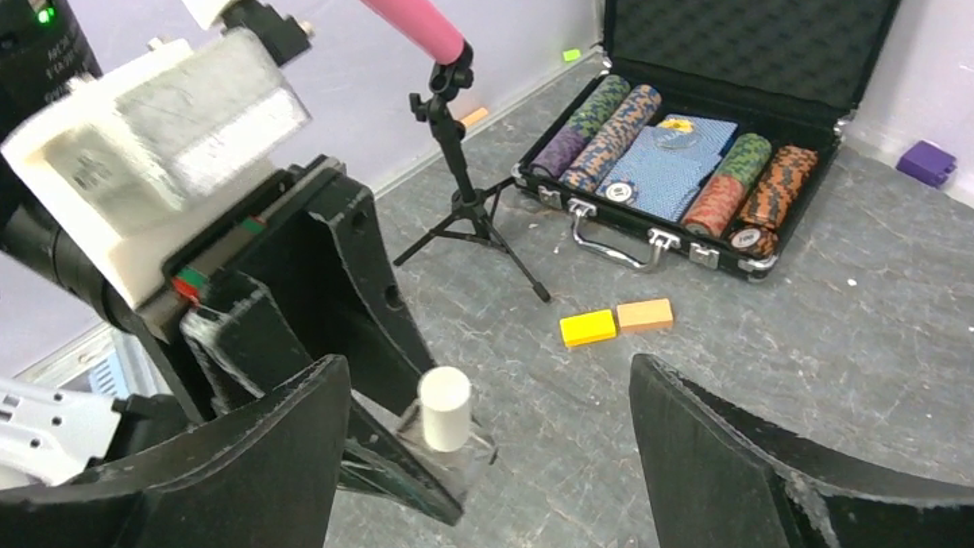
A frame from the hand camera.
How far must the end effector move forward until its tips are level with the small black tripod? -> Roughly 0.383 m
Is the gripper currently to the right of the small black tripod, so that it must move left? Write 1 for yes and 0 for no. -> 1
